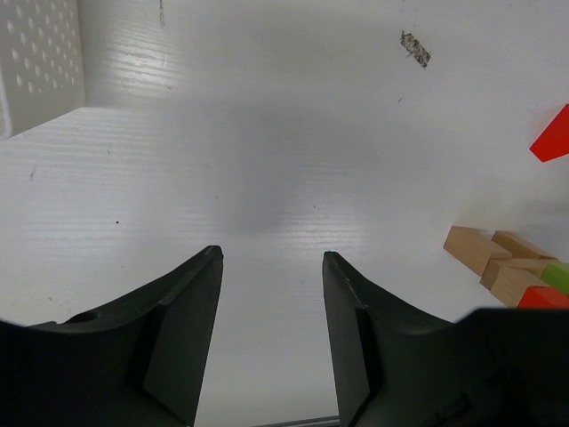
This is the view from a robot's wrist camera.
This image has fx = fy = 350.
Q1. Would lifting the white perforated box seen at (42,80) straight up in the picture leave it on the left side of the image?
A1. Yes.

Q2. Suppose the picture is drawn on a screen starting at its top row. Which shows up first, the lime green block seen at (556,275) or the red block seen at (552,146)?
A2. The red block.

